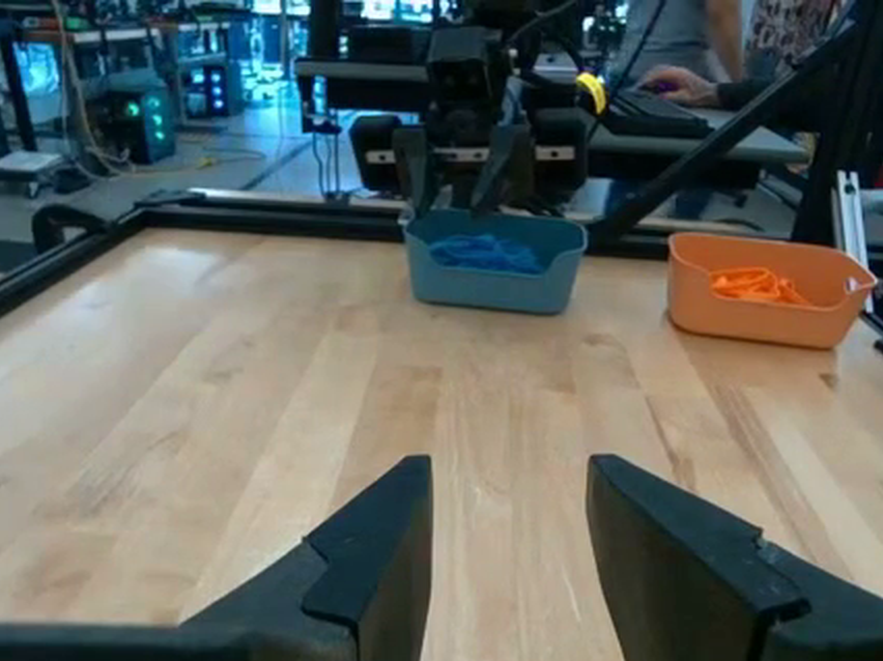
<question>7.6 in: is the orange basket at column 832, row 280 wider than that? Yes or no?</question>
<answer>No.</answer>
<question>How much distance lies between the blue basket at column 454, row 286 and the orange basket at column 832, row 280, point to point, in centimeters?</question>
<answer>Looks like 32.5 cm.</answer>
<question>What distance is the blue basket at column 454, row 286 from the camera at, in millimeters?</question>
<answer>571 mm or so.</answer>
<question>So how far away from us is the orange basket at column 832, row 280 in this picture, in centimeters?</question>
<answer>Its depth is about 57.4 cm.</answer>
